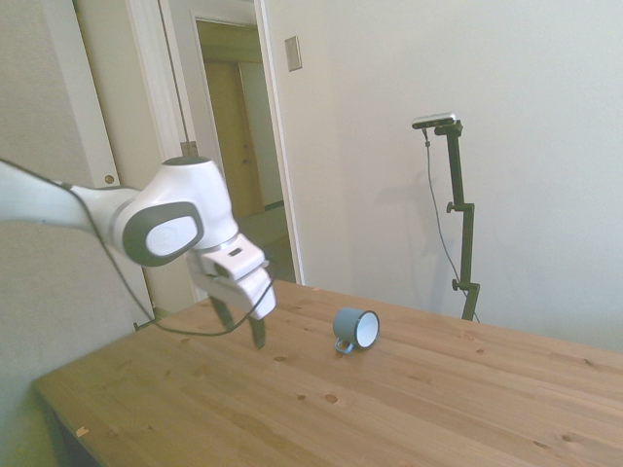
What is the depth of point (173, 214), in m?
0.507
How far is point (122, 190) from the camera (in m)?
0.588
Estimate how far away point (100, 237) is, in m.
0.563
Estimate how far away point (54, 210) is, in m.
0.514
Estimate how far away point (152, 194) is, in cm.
51.5
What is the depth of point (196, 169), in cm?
53.8
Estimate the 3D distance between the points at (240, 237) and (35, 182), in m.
0.281
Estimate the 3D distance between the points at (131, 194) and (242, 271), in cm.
19.7
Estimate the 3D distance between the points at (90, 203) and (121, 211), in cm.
7.6
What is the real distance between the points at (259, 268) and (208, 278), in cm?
12.0
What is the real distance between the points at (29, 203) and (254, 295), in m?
0.317
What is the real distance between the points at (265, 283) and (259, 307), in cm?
3.8
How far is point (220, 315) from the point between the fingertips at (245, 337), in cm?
6.3
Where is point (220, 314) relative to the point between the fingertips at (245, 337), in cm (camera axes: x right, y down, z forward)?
-4.8, -4.1, 0.5
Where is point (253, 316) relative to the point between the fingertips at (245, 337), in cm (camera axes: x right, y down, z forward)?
2.7, -5.6, -8.0
